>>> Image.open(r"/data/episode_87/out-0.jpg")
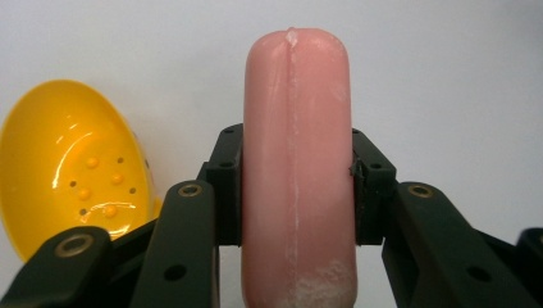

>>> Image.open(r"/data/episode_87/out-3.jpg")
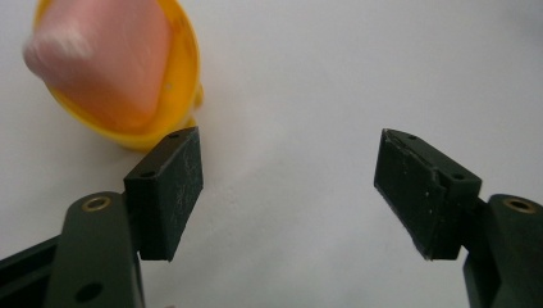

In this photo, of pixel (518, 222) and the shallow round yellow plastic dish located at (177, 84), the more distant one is the shallow round yellow plastic dish located at (177, 84).
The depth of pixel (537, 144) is 0.24 m.
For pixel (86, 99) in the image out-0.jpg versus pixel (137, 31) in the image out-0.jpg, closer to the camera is pixel (86, 99) in the image out-0.jpg.
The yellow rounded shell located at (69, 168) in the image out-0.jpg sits 0.18 m from the camera.
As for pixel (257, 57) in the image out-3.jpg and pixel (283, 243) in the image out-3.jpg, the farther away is pixel (257, 57) in the image out-3.jpg.
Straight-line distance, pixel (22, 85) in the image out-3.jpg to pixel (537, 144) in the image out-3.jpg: 0.39 m.
